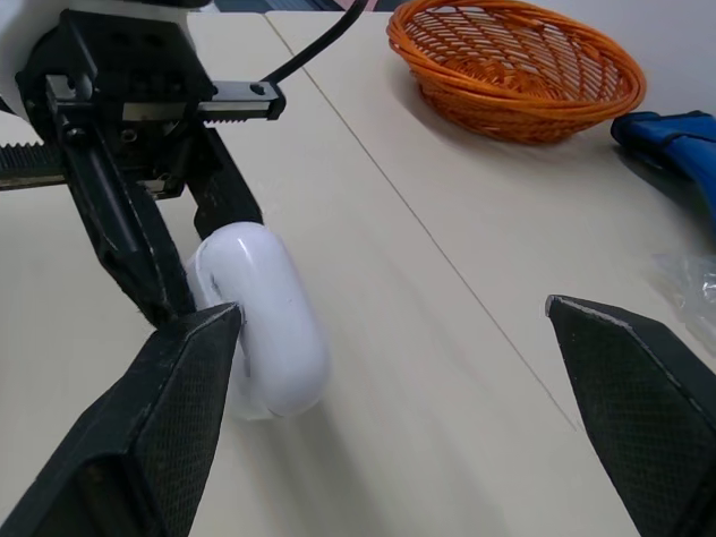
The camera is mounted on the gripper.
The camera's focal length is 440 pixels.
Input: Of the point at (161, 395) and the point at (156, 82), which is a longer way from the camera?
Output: the point at (156, 82)
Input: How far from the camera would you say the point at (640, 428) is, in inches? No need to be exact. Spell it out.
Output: three inches
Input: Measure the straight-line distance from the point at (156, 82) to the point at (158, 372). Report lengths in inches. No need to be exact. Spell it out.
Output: four inches
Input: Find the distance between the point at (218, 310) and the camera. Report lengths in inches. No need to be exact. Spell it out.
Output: four inches
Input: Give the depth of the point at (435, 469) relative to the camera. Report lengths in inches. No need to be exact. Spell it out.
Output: nine inches
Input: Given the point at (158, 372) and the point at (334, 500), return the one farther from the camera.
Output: the point at (334, 500)
